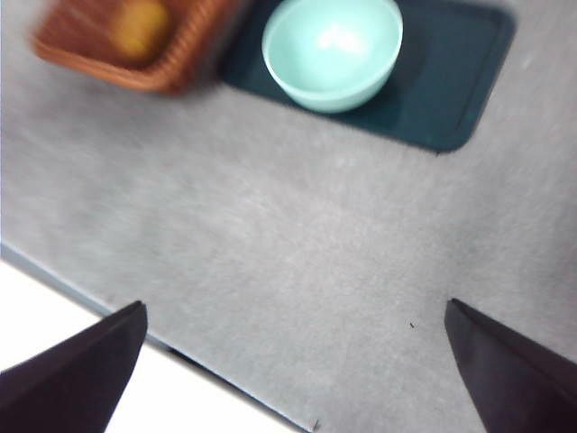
<question>In the frame, are the jaws right or left of the mint-teal bowl at column 333, row 50?</question>
<answer>left</answer>
<question>quick check: the dark plate at column 451, row 81 to the left of gripper?</question>
<answer>nope</answer>
